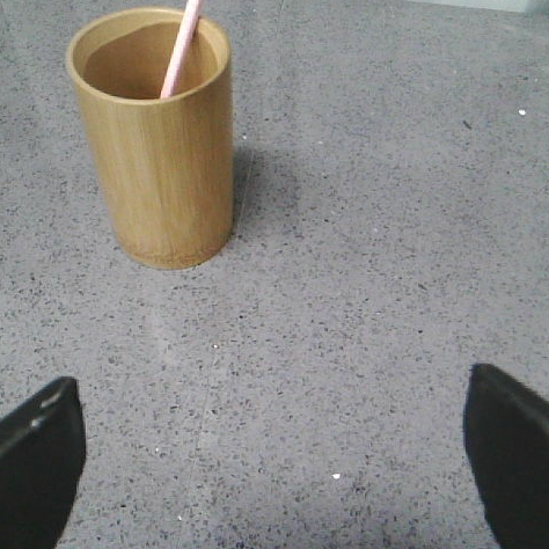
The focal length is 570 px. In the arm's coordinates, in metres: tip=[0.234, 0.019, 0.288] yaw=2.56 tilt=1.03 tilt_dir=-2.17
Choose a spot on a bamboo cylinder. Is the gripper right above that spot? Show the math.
Bamboo cylinder: at (162, 152)
Where the gripper would land: below the image
Offset right in the image: about -0.054 m
Offset up in the image: about 0.166 m
Image right, in the arm's axes = (cos(yaw), sin(yaw)) = (cos(2.56), sin(2.56)) = (-0.836, 0.549)
Image up, in the arm's axes = (-sin(yaw), cos(yaw)) = (-0.549, -0.836)
Move = offset right * image right + offset up * image up = -0.054 * (-0.836, 0.549) + 0.166 * (-0.549, -0.836) = (-0.046, -0.168) m
New position = tip + move = (0.234, 0.019) + (-0.046, -0.168) = (0.188, -0.149) m
Length of the move = sqrt((-0.046)^2 + (-0.168)^2) = 0.174 m
Lined up (within 0.02 m)? 0.174 >= 0.02, so no
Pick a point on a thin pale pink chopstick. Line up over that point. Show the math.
Thin pale pink chopstick: at (194, 15)
Where the gripper would land: below the image
Offset right in the image: about -0.040 m
Offset up in the image: about 0.236 m
Image right, in the arm's axes = (cos(yaw), sin(yaw)) = (cos(2.56), sin(2.56)) = (-0.836, 0.549)
Image up, in the arm's axes = (-sin(yaw), cos(yaw)) = (-0.549, -0.836)
Move = offset right * image right + offset up * image up = -0.040 * (-0.836, 0.549) + 0.236 * (-0.549, -0.836) = (-0.096, -0.219) m
New position = tip + move = (0.234, 0.019) + (-0.096, -0.219) = (0.138, -0.200) m
Length of the move = sqrt((-0.096)^2 + (-0.219)^2) = 0.239 m
Lined up already (within 0.02 m)? 0.239 >= 0.02, so no
